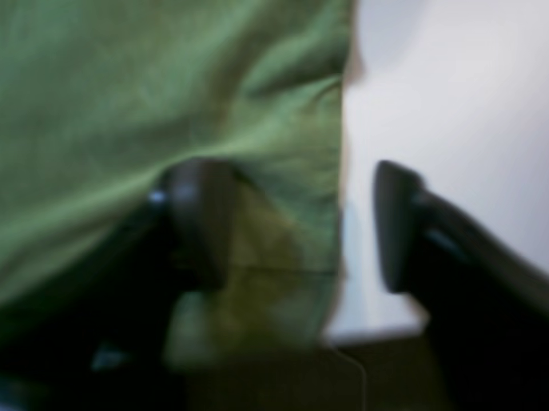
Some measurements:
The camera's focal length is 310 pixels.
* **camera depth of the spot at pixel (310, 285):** 11 centimeters
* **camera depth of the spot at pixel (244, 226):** 11 centimeters
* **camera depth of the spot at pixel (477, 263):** 6 centimeters
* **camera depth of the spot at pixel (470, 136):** 13 centimeters
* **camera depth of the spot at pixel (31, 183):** 11 centimeters
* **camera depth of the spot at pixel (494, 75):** 13 centimeters
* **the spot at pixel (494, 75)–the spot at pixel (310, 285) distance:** 13 centimeters
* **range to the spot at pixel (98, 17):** 11 centimeters
